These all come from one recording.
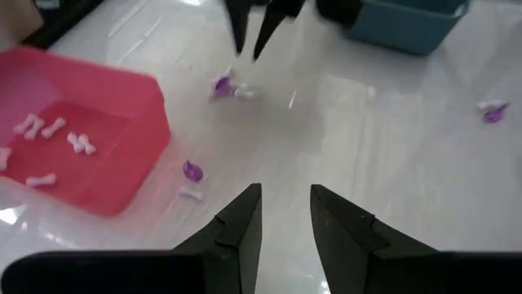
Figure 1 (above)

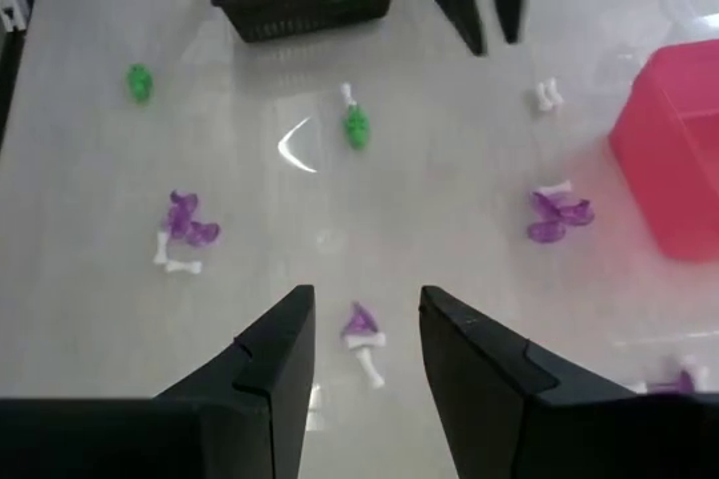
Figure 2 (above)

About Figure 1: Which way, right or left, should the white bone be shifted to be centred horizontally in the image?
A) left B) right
B
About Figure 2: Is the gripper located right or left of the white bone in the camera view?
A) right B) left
A
